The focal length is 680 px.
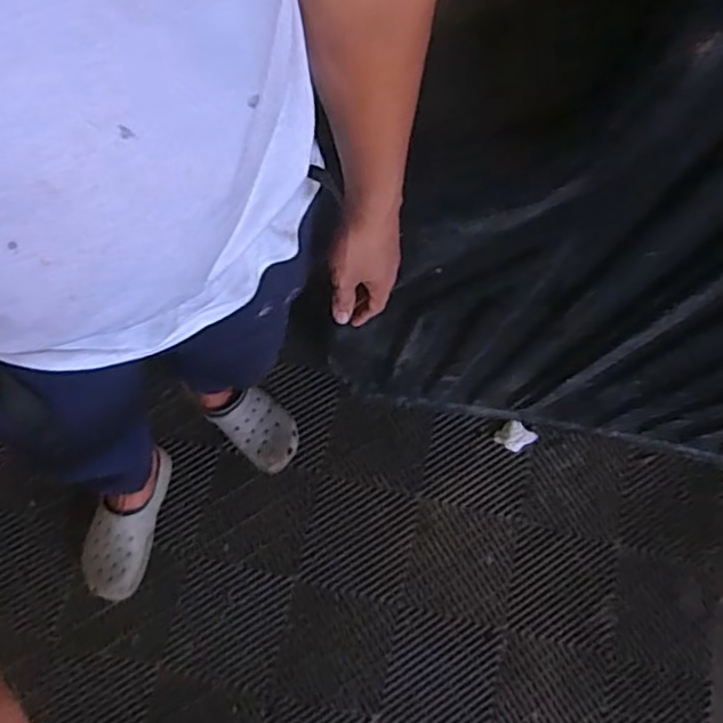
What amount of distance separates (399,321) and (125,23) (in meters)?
0.776

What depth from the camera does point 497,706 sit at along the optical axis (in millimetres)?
1255

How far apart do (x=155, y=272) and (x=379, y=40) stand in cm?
19.6

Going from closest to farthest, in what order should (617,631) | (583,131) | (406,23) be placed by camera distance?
(406,23)
(583,131)
(617,631)

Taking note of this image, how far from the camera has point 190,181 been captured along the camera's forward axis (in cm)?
35.1

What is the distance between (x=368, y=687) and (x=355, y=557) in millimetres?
226

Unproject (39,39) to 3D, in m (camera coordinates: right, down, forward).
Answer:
(-0.114, -0.114, 0.236)

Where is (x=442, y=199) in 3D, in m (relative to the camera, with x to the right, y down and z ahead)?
(0.079, -0.157, 0.661)

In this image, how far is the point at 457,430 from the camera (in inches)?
54.63

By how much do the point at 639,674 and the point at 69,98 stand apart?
1.400 metres

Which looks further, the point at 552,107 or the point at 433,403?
the point at 433,403

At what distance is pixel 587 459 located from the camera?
1.394m

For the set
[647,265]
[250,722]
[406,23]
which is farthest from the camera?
[250,722]

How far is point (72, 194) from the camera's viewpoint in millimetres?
308

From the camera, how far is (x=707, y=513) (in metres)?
1.429

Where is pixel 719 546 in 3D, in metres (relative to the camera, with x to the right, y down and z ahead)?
(0.731, 0.378, 1.415)

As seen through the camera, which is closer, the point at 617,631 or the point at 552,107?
the point at 552,107

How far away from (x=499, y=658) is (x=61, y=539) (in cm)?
83.4

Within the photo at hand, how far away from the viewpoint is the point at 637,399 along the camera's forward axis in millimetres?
1209

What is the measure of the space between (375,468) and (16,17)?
1216mm

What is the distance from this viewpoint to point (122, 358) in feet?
1.851

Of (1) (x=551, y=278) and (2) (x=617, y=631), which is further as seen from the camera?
(2) (x=617, y=631)

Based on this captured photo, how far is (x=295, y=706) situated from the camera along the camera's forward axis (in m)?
1.207
